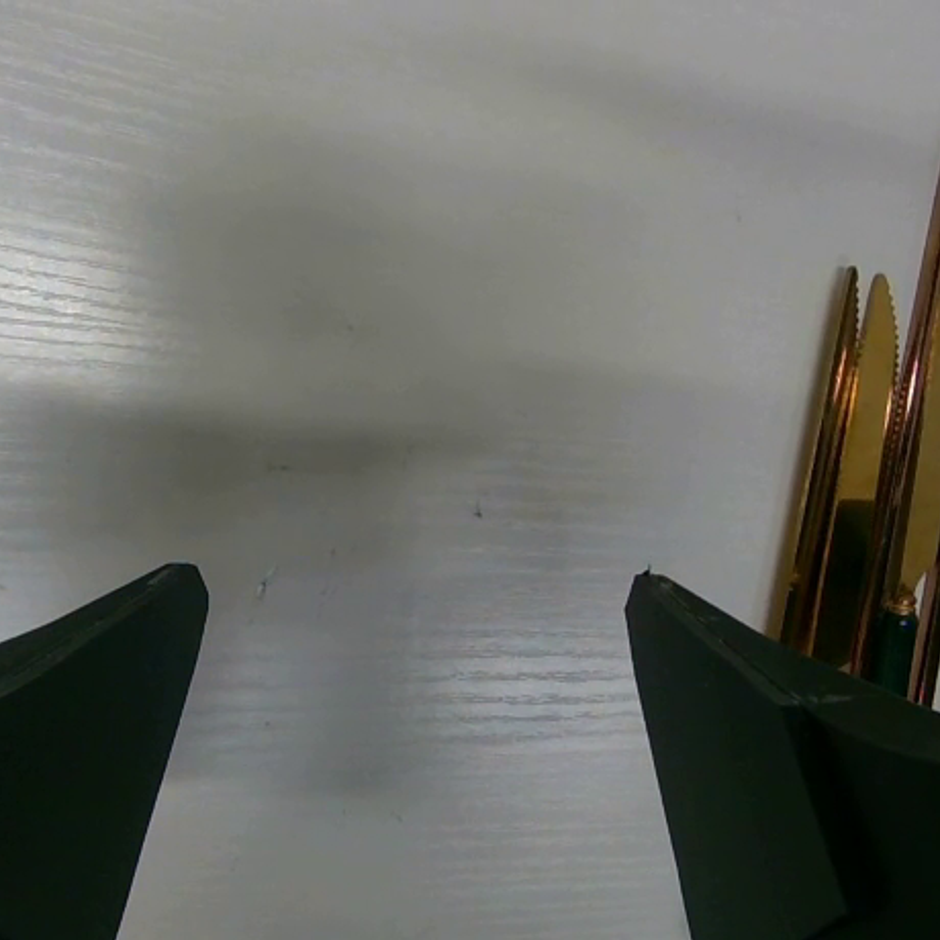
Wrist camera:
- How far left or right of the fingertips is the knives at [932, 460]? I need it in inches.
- right by 5.5in
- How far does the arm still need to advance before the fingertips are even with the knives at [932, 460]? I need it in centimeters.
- approx. 6.4cm
